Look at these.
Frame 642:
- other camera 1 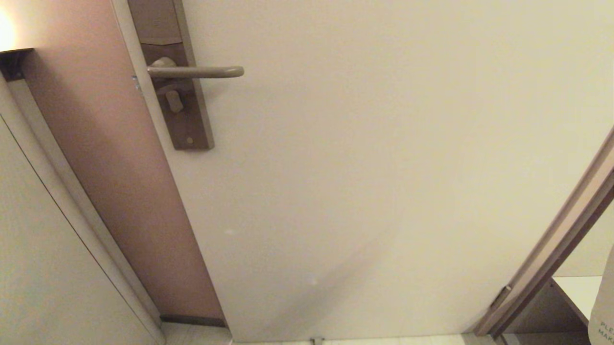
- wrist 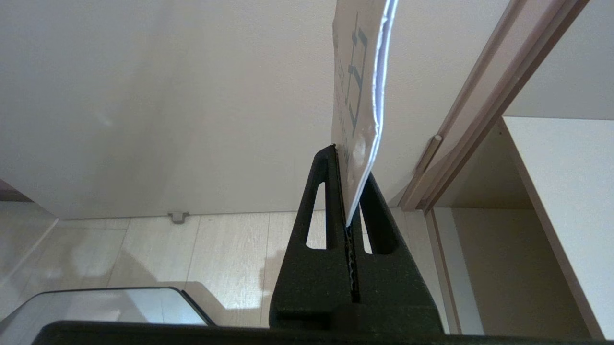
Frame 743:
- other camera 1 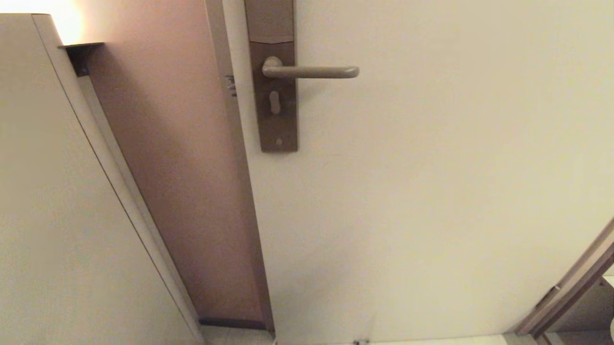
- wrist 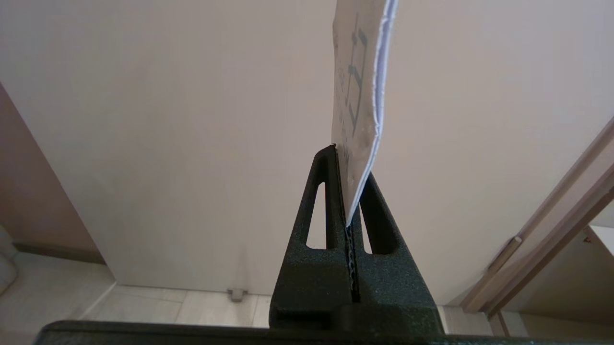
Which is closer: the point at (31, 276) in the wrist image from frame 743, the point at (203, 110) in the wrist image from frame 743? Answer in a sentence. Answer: The point at (203, 110) in the wrist image from frame 743 sits closer.
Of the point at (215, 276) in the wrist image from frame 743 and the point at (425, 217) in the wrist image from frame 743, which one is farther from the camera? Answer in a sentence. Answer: The point at (215, 276) in the wrist image from frame 743 is further.
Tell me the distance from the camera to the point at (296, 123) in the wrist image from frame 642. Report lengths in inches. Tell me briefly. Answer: 21.8 inches from the camera.
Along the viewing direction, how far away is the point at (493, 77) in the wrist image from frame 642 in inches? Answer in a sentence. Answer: That's 18.5 inches.
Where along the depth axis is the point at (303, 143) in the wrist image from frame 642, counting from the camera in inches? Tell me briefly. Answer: 23.7 inches or so.
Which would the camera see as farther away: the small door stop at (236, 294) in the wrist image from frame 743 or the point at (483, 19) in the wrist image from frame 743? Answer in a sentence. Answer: The more distant is the small door stop at (236, 294) in the wrist image from frame 743.
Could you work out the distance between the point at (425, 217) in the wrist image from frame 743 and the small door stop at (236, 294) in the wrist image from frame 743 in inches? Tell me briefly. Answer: Straight line: 20.1 inches.
